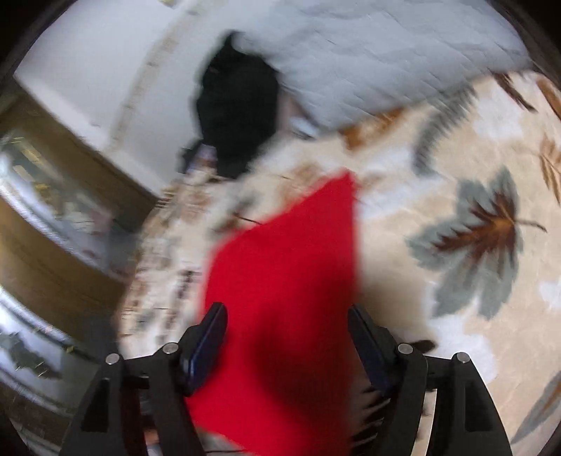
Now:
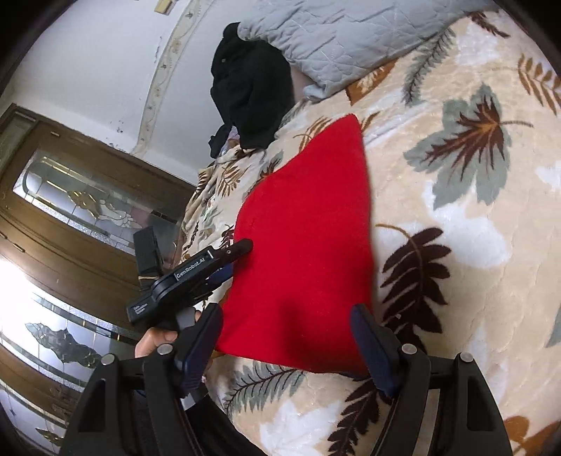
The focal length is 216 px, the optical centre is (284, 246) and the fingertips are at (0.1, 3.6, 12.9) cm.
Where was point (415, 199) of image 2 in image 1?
[413, 302]
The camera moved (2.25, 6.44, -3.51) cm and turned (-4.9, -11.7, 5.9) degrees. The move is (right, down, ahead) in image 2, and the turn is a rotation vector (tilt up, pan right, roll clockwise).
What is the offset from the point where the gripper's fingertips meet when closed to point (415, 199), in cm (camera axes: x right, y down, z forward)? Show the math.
In image 1: (413, 302)
Lens distortion: too large to triangulate
Depth by eye ≈ 16.6 cm
Right of the camera ≈ 11.9 cm
Down from the camera ≈ -4.3 cm
Offset = (right, down, depth) - fingertips = (11.9, -4.3, 16.6) - (0.1, 3.6, 12.9) = (11.8, -7.9, 3.7) cm
Would the fingertips close on that exact spot? no
